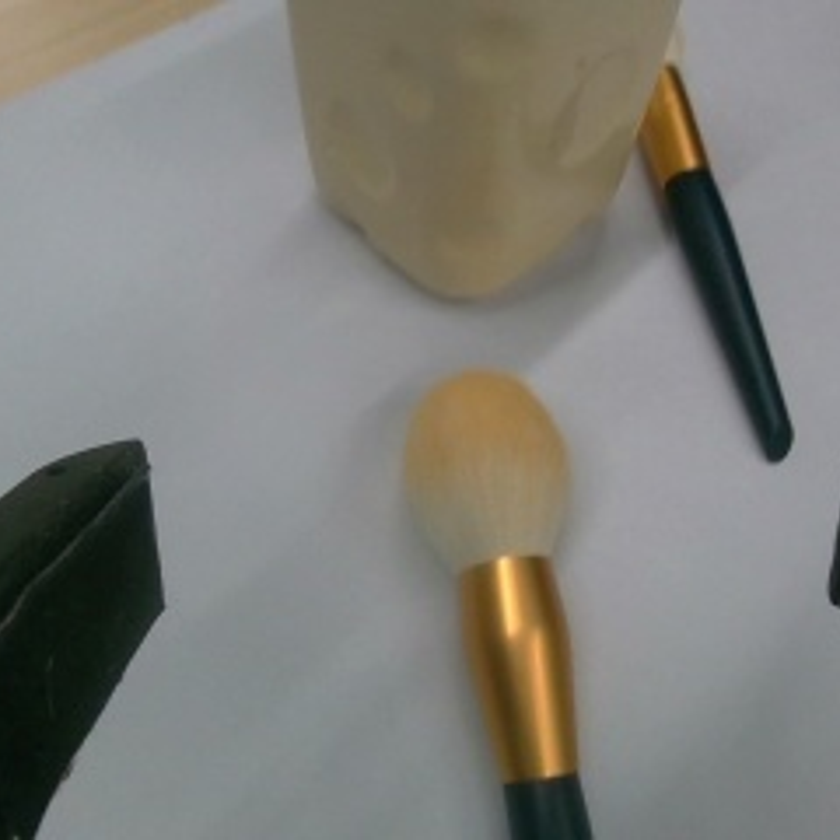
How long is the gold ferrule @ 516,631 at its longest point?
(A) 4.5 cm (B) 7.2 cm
(A) 4.5 cm
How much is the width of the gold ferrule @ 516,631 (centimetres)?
2.1 cm.
